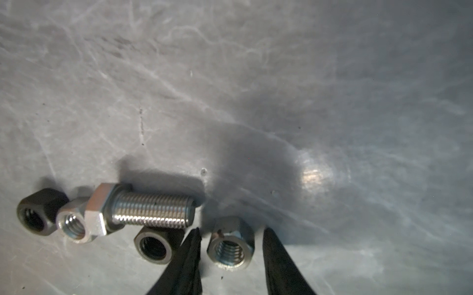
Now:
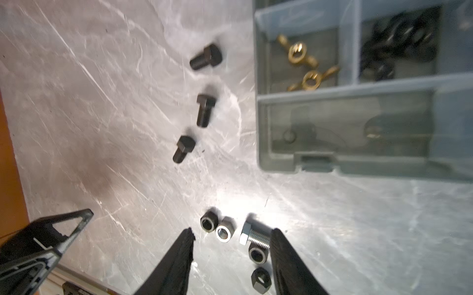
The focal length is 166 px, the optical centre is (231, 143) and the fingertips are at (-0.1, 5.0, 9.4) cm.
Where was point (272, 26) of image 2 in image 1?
out of view
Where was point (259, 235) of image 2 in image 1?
[152, 202]
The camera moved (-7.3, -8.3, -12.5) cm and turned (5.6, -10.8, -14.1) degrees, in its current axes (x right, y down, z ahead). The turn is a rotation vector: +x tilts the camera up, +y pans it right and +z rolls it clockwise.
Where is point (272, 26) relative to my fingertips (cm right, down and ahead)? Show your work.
In image 1: out of view, so can't triangulate
Depth by eye ≈ 15.3 cm
Right of the camera ≈ 3.8 cm
Down from the camera ≈ -10.2 cm
From the fingertips = (right, down, depth) - fingertips = (3.8, -10.2, 15.3) - (-0.1, 5.0, 9.4) = (3.9, -15.2, 5.9) cm
Would the fingertips close on that exact spot? no
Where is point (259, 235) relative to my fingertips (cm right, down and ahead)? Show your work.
In image 1: (152, 202)
Lens distortion: small
Corrected for the turn = (152, 202) rotated by (-5.6, 10.8, 14.1) degrees = (172, 199)
Disparity in x = 172 - 259 = -87 px
Pixels from centre = 172 - 231 = -59 px
Depth = (focal length × move right - pixels from centre × move ahead) / disparity = (166 × (-7.3) - (-59) × (-12.5)) / (-87) = (-1211.8 - 737.5) / (-87) = -1949.3 / (-87) = 22.4 cm
Right of the camera ≈ 3.8 cm
Down from the camera ≈ 11.7 cm
From the fingertips = (right, down, depth) - fingertips = (3.8, 11.7, 22.4) - (-0.1, 5.0, 9.4) = (3.9, 6.7, 13.0) cm
Would the fingertips close on that exact spot? no
